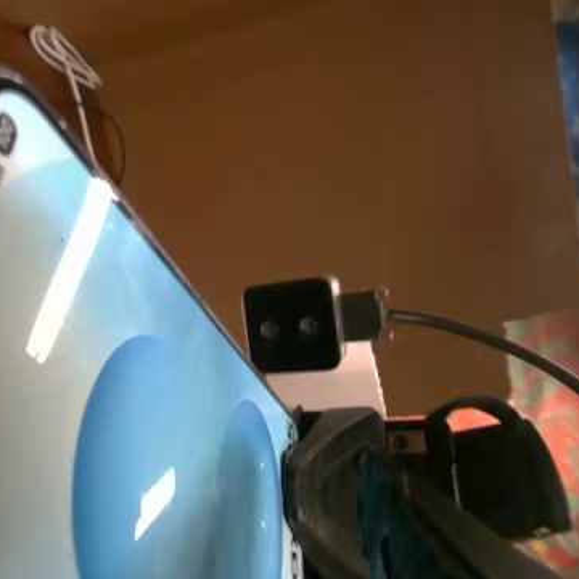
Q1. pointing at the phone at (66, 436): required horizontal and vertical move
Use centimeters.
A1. left by 1.9; up by 2.4

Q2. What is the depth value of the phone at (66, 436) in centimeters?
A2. 7.0

